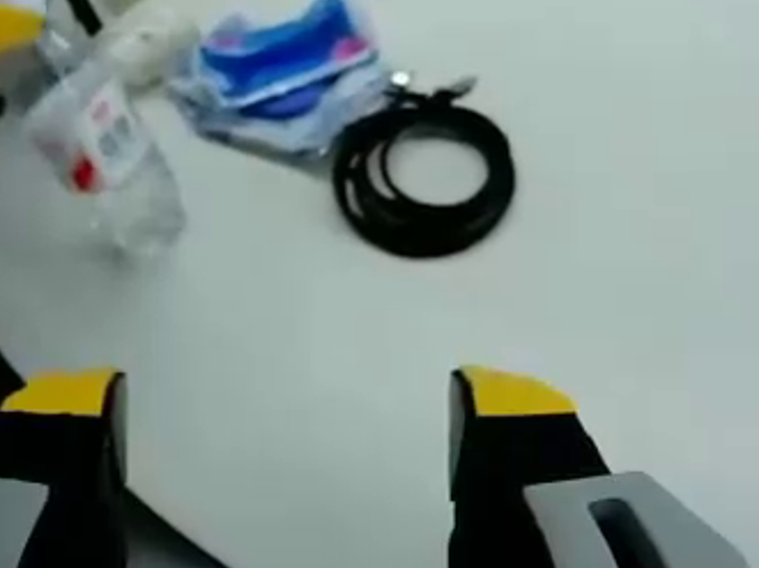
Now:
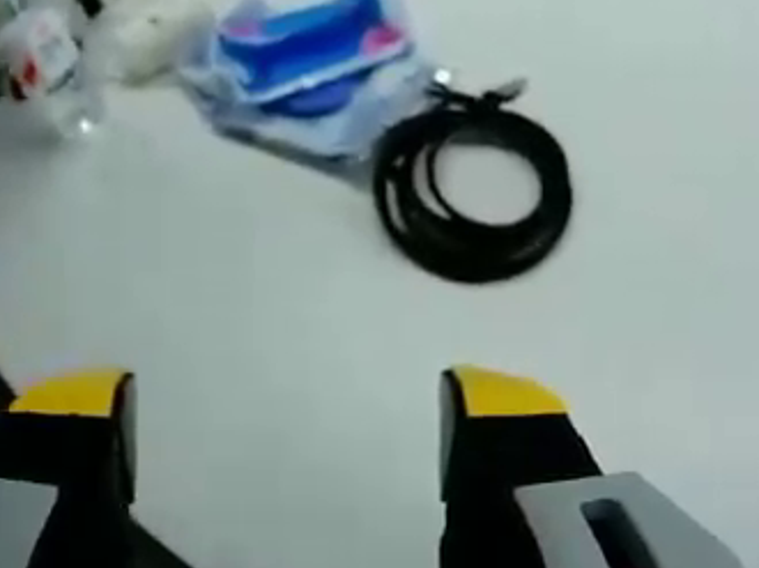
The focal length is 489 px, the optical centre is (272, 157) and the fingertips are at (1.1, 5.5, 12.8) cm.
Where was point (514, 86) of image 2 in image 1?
[464, 84]
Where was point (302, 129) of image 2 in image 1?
[275, 130]
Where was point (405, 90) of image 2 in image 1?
[366, 92]
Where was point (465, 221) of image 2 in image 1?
[413, 204]
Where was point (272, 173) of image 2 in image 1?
[246, 169]
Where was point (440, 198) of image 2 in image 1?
[391, 185]
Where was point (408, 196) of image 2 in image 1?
[363, 184]
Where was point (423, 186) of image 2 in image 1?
[377, 175]
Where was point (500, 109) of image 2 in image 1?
[451, 105]
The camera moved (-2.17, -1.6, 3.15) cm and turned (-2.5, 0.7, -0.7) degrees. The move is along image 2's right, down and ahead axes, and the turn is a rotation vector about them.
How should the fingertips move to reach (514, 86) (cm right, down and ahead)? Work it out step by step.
Same point in image 1: (464, 84)
Lens distortion: too large to triangulate
Depth by eye ≈ 25.8 cm
Right of the camera ≈ 14.1 cm
Down from the camera ≈ -4.2 cm
From the fingertips = (right, down, depth) − fingertips = (14.1, -4.2, 25.8) − (1.1, 5.5, 12.8) = (13.0, -9.7, 13.0) cm
Would the fingertips close on that exact spot? no
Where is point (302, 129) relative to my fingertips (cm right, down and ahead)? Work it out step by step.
Same point in image 1: (275, 130)
Lens distortion: small
Corrected for the turn = (275, 130) rotated by (2.5, -0.7, 0.7) degrees = (269, 109)
Shift in x = 269 − 302 = -33 px
Pixels from centre = 269 − 272 = -3 px
Depth = (focal length × move right − pixels from centre × move ahead) / shift = (489 × (-2.17) − (-3) × 3.15) / (-33) = (-1061.13 − (-9.45)) / (-33) = -1051.68 / (-33) = 31.9 cm
Right of the camera = (x − centre x) × depth / focal length = (302 − 272) × 31.9 / 489 = 2.0 cm
Down from the camera = (y − centre y) × depth / focal length = (129 − 157) × 31.9 / 489 = -1.8 cm
From the fingertips = (right, down, depth) − fingertips = (2.0, -1.8, 31.9) − (1.1, 5.5, 12.8) = (0.9, -7.3, 19.1) cm
Would the fingertips close on that exact spot? no
